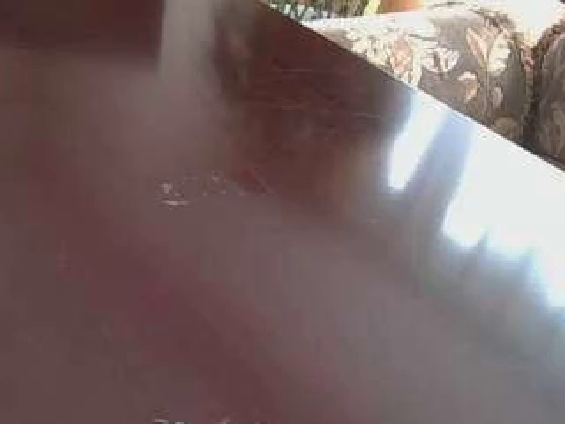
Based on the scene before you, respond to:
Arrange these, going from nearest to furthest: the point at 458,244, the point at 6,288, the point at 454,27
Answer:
the point at 6,288
the point at 458,244
the point at 454,27

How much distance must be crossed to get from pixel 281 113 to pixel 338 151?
1.95 inches

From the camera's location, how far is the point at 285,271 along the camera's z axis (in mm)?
307

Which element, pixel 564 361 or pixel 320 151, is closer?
pixel 564 361

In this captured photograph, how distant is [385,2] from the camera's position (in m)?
2.658

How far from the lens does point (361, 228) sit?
34.9 cm

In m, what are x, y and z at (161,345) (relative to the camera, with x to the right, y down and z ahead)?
(-0.045, 0.050, 0.253)

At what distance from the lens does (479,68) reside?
1378 mm

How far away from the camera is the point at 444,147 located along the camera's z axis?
1.461 ft

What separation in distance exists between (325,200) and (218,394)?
0.150m

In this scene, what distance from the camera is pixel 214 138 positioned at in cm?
39.8

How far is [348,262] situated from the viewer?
12.73 inches

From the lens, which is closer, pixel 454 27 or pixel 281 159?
pixel 281 159

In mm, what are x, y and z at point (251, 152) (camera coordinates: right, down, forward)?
(-18, -32, 393)

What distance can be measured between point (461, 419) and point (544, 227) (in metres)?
0.163

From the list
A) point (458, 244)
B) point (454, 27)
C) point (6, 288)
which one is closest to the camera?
point (6, 288)

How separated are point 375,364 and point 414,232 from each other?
0.102m

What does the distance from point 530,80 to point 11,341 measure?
1.371m

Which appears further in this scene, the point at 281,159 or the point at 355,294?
the point at 281,159

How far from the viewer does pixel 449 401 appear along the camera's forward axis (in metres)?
0.263

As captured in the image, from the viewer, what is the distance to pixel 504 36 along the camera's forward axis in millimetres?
1443

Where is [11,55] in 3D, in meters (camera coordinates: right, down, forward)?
(-0.176, -0.103, 0.439)

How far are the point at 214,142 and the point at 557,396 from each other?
214 millimetres
